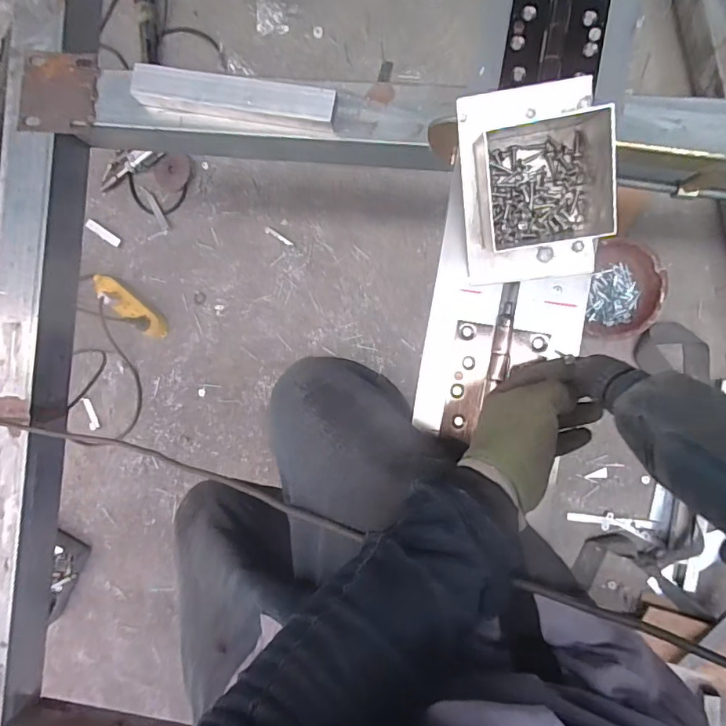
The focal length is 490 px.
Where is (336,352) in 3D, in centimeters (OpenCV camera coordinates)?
(-6.1, -2.5, 114.1)

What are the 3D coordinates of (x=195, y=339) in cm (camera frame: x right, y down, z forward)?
(-40.4, -5.8, 118.4)

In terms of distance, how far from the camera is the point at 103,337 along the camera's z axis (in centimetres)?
120.5

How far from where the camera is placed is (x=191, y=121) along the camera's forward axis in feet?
2.211

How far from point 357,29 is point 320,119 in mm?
724

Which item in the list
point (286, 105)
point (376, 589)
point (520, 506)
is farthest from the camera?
point (286, 105)

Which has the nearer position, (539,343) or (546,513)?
(539,343)

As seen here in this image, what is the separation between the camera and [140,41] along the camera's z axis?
1204 mm

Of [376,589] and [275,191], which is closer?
[376,589]

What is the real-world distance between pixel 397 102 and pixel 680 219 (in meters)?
0.768

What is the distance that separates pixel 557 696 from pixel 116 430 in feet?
3.802

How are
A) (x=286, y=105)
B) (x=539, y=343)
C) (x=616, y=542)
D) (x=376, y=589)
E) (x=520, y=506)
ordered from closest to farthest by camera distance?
(x=376, y=589) < (x=520, y=506) < (x=539, y=343) < (x=286, y=105) < (x=616, y=542)

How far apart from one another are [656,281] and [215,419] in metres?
1.023

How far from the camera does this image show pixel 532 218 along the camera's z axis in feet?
1.562

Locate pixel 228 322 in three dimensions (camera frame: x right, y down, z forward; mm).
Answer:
(-324, -97, 1181)

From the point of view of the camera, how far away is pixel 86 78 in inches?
27.69

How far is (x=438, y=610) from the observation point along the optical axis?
311 millimetres

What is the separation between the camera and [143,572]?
121.0cm

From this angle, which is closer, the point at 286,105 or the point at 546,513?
the point at 286,105

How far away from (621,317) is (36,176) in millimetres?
1087

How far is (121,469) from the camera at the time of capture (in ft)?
3.941

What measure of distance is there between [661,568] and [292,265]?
1.053 m

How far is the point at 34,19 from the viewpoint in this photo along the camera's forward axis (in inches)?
27.84
